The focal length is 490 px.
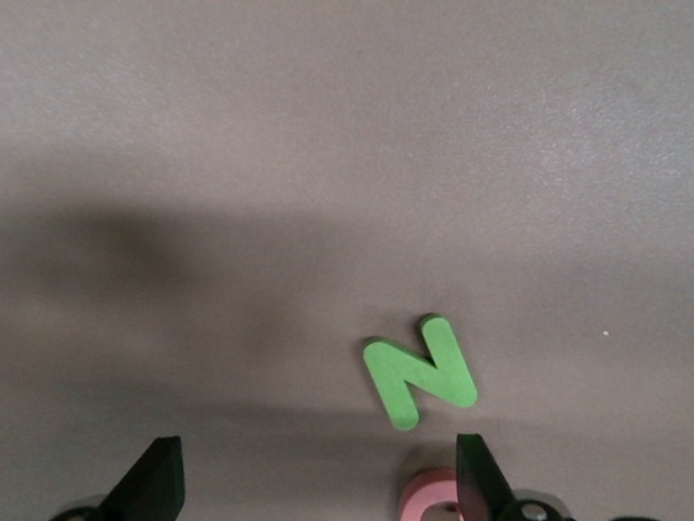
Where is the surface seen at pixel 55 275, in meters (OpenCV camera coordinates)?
(-0.101, 0.005, 0.170)

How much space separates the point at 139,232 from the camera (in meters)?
0.167

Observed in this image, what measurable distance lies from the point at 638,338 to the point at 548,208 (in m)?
0.053

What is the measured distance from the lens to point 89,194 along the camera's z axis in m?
0.166

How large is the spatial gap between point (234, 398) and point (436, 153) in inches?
4.24

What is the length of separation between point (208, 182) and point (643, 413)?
166 mm

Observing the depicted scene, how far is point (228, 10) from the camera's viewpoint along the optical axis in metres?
0.157

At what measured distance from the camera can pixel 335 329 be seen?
0.548 ft

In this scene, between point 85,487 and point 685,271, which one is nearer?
point 685,271

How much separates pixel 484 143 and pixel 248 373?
11.0cm

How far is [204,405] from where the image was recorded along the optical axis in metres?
0.173

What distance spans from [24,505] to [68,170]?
0.413 feet

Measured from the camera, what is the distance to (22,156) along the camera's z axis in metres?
0.166

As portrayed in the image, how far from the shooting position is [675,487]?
167 millimetres

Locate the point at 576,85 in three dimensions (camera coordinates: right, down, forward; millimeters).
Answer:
(72, -55, 153)

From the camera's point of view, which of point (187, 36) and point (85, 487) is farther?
point (85, 487)

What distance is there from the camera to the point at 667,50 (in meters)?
0.150

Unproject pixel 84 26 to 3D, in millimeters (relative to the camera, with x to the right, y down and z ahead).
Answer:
(-85, -76, 160)

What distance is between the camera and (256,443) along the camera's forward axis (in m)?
0.174

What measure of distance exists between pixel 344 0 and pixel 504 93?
5.8cm
